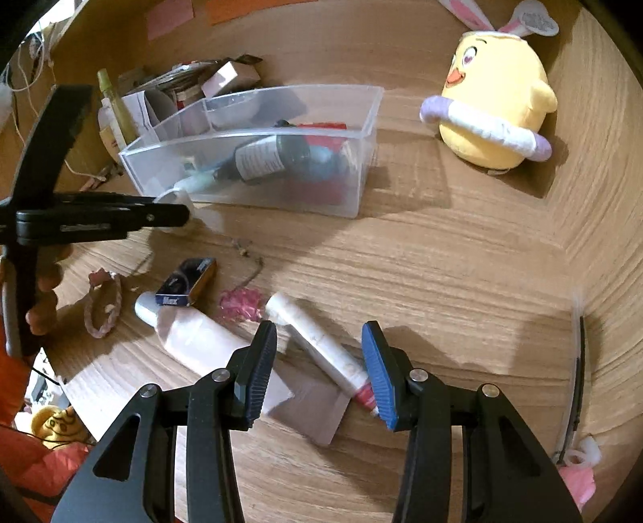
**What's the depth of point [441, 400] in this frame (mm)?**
61 mm.

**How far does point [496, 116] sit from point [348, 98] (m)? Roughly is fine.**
0.17 m.

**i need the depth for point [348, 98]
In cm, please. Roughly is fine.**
24 cm.

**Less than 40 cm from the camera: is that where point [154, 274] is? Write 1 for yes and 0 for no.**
1

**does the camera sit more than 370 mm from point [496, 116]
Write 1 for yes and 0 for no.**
0

